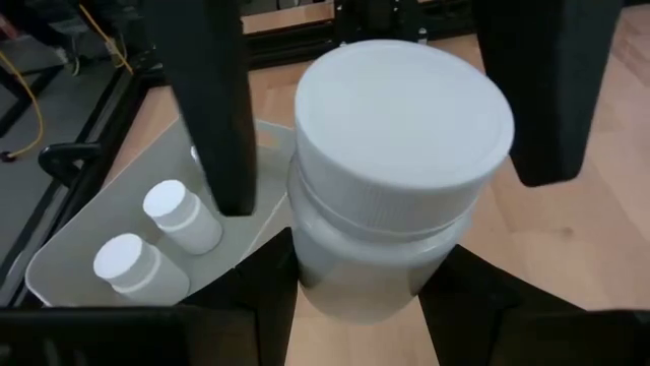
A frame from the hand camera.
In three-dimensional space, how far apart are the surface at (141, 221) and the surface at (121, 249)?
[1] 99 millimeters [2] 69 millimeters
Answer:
2
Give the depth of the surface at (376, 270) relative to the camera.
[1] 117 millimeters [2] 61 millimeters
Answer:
2
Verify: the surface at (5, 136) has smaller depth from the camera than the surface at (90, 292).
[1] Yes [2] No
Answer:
2
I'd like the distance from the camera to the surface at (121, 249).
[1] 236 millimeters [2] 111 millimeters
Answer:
1
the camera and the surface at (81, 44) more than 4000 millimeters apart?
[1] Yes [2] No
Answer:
2
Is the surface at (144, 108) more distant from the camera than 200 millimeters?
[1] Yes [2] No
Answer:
1
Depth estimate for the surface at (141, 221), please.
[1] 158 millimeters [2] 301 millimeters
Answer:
2
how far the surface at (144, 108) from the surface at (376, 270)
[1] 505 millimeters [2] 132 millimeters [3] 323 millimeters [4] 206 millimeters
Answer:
1
